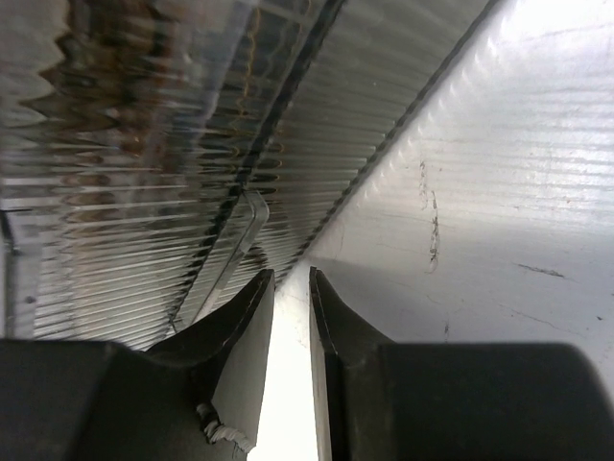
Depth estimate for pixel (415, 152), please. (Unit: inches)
5 in
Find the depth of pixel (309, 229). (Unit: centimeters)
14 cm
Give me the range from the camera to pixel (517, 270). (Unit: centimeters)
10 cm
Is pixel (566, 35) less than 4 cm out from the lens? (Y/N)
N
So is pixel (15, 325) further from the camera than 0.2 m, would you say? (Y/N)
N
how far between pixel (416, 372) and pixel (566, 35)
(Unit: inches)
4 in
